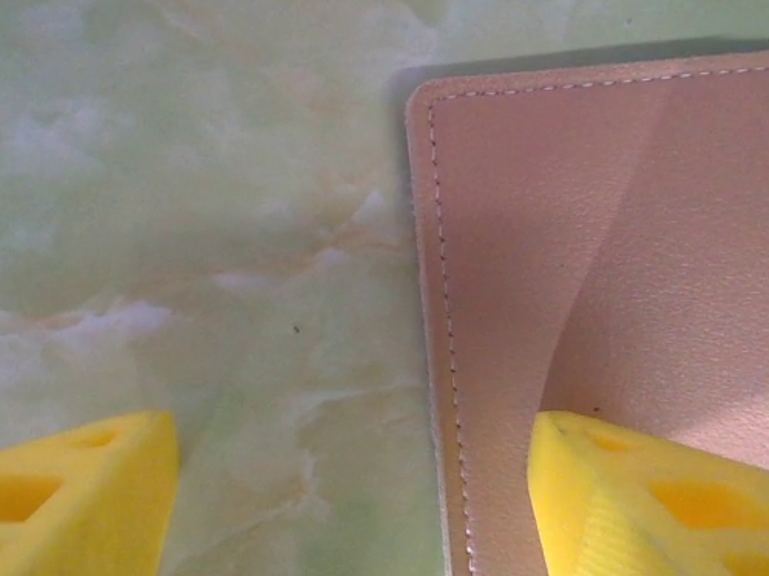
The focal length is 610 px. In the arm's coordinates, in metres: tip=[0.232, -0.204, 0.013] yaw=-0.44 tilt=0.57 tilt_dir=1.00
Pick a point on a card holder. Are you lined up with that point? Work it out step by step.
Card holder: at (612, 210)
Where the gripper would land: (352, 401)
Gap right in the image ≈ 0.041 m
Gap up in the image ≈ 0.030 m
Image right, in the arm's axes = (cos(yaw), sin(yaw)) = (cos(-0.44), sin(-0.44)) = (0.905, -0.426)
Image up, in the arm's axes = (-sin(yaw), cos(yaw)) = (0.426, 0.905)
Move = gap right * image right + gap up * image up = 0.041 * (0.905, -0.426) + 0.030 * (0.426, 0.905) = (0.050, 0.010) m
Goal = tip + move = (0.232, -0.204) + (0.050, 0.010) = (0.282, -0.194) m
Distance to move = sqrt(0.050^2 + 0.010^2) = 0.051 m
Lined up (within 0.02 m)? 0.051 >= 0.02, so no
